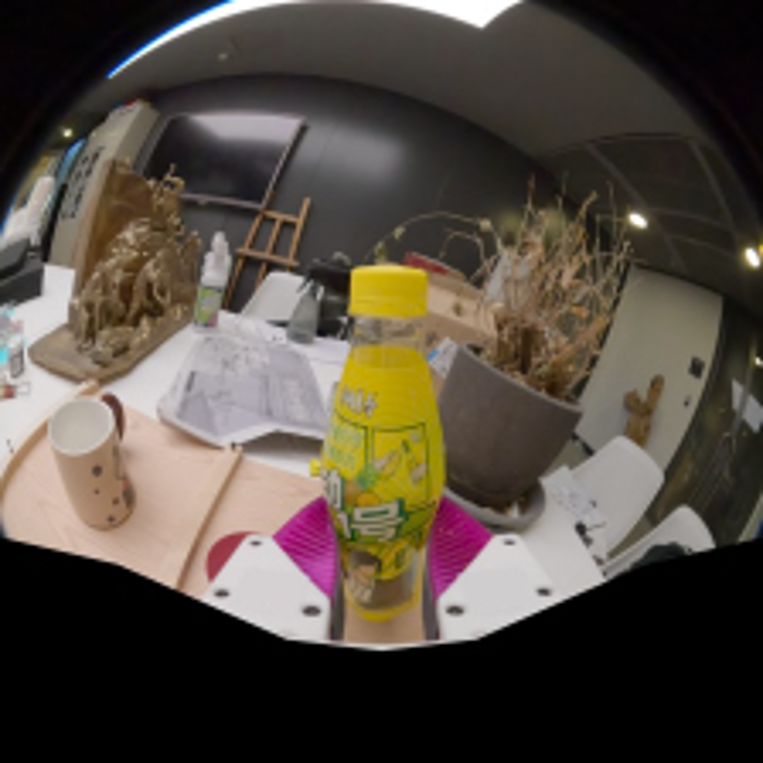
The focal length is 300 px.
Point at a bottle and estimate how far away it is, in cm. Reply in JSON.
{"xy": [383, 458], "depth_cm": 10.5}
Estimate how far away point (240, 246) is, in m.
2.060
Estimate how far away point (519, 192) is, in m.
2.157
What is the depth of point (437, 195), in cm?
211.8
